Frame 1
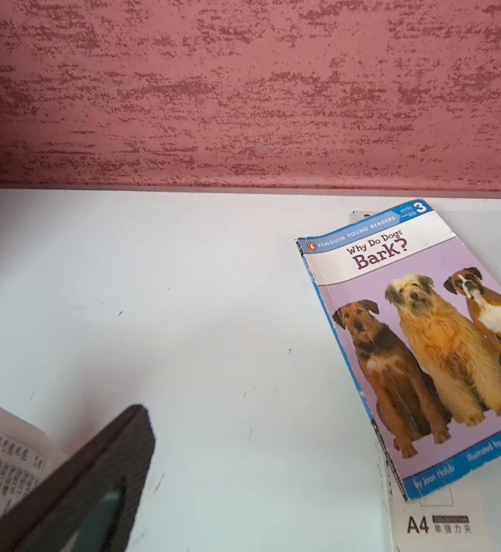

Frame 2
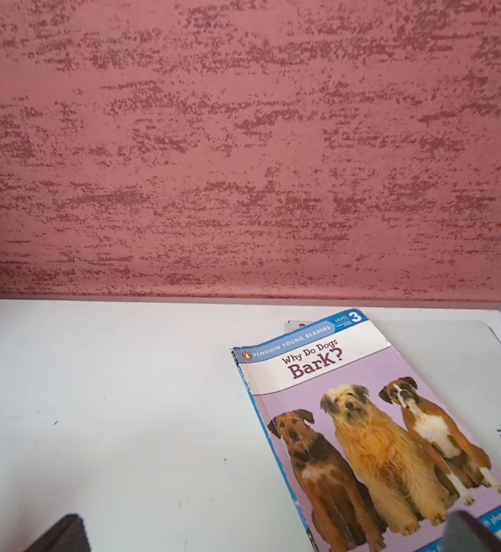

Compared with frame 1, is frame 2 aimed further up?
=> yes
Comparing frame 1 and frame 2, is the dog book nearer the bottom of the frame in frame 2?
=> yes
